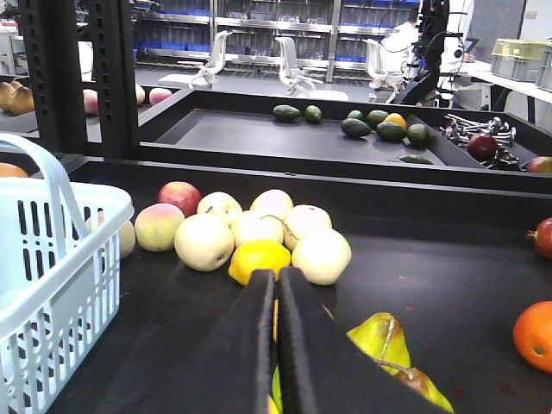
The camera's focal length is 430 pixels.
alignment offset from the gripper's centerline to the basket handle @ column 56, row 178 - 17.3 centimetres to the left; 4.3 centimetres down
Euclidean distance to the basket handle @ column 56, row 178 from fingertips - 29.1 centimetres
